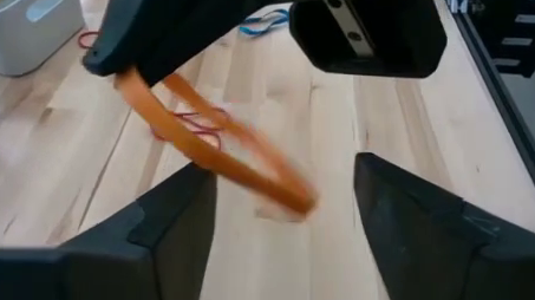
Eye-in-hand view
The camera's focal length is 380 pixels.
gap between jaw tips and the white basket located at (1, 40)? (in centimeters) Format: JSON
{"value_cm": 38.3}
